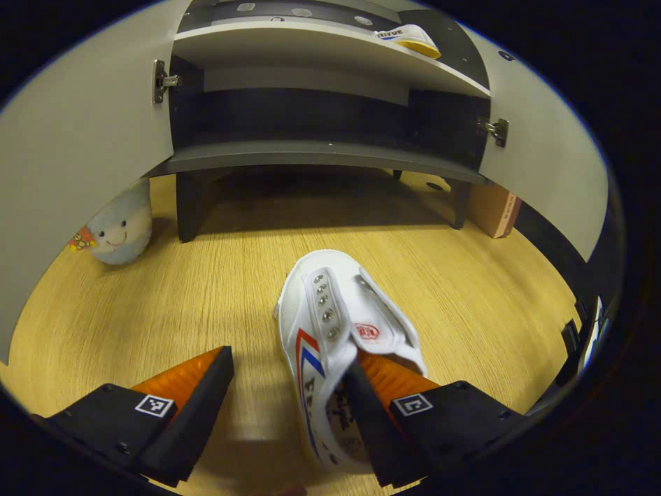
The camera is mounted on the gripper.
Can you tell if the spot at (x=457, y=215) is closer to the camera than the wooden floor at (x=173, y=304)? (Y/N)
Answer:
N
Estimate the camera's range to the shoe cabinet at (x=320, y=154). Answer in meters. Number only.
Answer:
0.225
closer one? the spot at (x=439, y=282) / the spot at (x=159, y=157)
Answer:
spot at (x=159, y=157)
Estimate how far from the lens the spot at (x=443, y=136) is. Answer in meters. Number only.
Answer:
0.381
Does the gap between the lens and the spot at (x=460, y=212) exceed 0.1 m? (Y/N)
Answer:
Y
